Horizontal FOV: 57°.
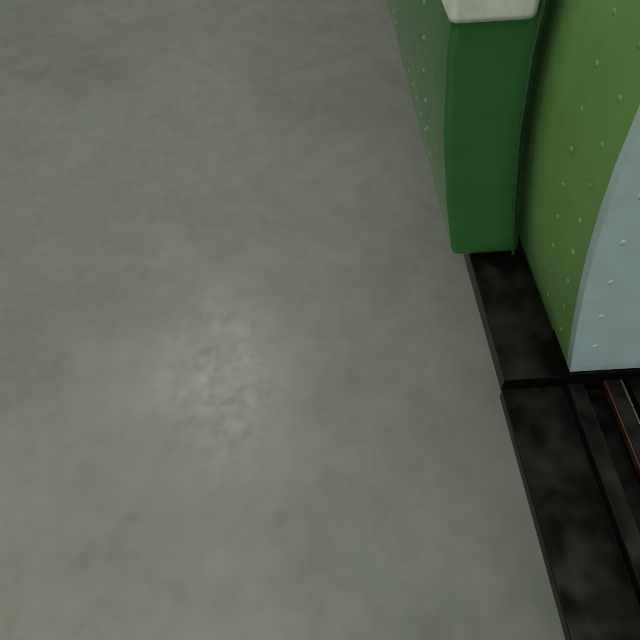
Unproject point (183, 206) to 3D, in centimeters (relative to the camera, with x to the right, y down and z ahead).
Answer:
(-47.1, -39.1, 205.1)

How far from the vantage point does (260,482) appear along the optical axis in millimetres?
1413

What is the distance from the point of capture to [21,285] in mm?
1846

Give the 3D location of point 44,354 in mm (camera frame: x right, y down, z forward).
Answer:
(-776, 97, 1675)

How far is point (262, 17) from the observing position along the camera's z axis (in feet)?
9.56

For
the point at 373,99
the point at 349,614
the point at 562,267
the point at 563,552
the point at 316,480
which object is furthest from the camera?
the point at 373,99

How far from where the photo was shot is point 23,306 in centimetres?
179.1

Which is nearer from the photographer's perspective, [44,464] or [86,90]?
[44,464]

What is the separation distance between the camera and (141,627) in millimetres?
1226

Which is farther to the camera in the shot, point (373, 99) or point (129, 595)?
point (373, 99)

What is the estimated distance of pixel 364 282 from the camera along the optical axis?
1.80 meters

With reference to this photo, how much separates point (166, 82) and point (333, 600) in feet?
7.21

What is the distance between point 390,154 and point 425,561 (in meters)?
1.45

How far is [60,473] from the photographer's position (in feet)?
4.75

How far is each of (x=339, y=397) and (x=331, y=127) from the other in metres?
1.22

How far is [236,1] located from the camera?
9.961 ft

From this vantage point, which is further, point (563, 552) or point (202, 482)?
point (202, 482)

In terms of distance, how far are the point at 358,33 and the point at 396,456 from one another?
2.14m

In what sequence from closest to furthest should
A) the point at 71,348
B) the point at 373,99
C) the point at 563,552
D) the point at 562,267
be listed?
the point at 563,552
the point at 562,267
the point at 71,348
the point at 373,99

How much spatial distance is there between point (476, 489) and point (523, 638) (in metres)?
0.31

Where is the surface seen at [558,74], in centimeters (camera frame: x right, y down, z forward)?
(21.8, -22.4, 54.3)

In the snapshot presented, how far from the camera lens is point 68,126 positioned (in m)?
2.38

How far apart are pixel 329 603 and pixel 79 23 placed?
2.94 m
